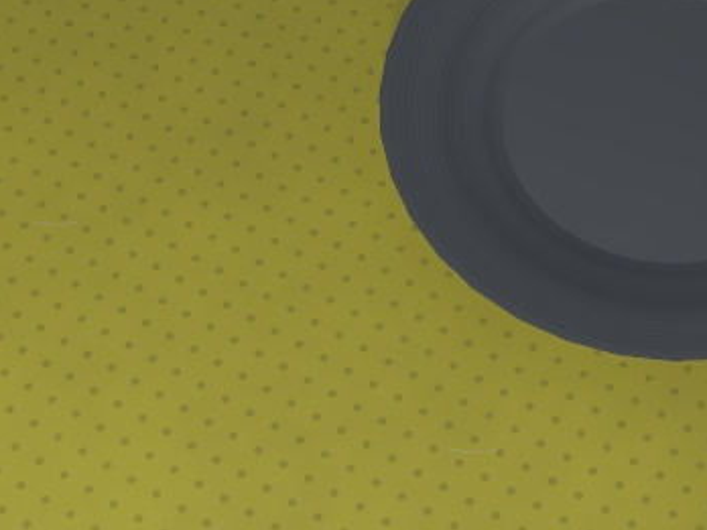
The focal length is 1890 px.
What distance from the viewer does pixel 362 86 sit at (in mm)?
702

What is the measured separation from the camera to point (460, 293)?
65.7cm

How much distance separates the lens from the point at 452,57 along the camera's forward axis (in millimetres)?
692

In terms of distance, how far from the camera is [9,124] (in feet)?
2.30

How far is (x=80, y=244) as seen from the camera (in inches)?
26.53

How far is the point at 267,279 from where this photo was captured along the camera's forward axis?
66.3cm

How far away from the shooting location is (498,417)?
63.3 cm

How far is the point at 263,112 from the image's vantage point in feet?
2.29

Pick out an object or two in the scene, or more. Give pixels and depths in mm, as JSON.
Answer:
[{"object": "plate", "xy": [667, 120], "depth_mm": 683}]
